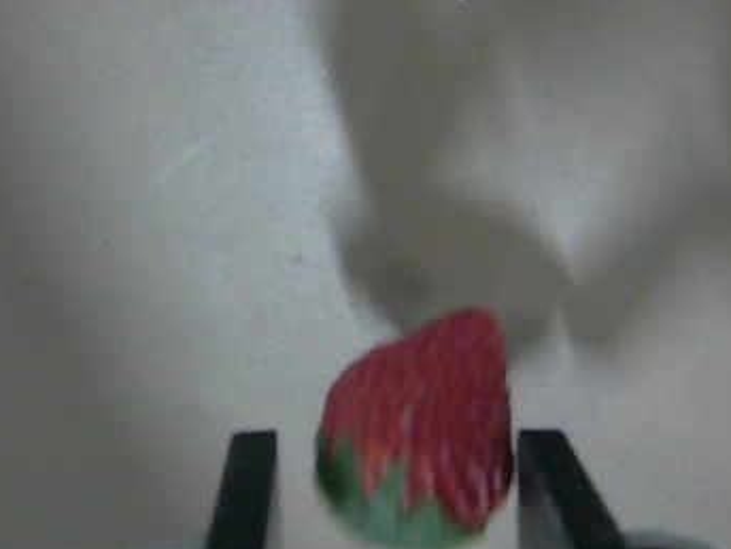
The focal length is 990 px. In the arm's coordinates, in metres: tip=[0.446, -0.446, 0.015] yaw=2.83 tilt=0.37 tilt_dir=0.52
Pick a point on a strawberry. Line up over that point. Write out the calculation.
Strawberry: at (415, 430)
Going straight down, the gripper lands at: (396, 491)
Gap right in the picture ≈ 0.005 m
Gap up in the picture ≈ 0.021 m
Picture right, in the arm's axes = (cos(yaw), sin(yaw)) = (cos(2.83), sin(2.83)) = (-0.952, 0.307)
Picture up, in the arm's axes = (-sin(yaw), cos(yaw)) = (-0.307, -0.952)
Move = gap right · picture right + gap up · picture up = 0.005 · (-0.952, 0.307) + 0.021 · (-0.307, -0.952) = (-0.011, -0.018) m
Goal = tip + move = (0.446, -0.446) + (-0.011, -0.018) = (0.435, -0.464) m
Length of the move = √((-0.011)² + (-0.018)²) = 0.021 m
Lined up before moving (within 0.02 m)? 0.021 ≥ 0.02, so no
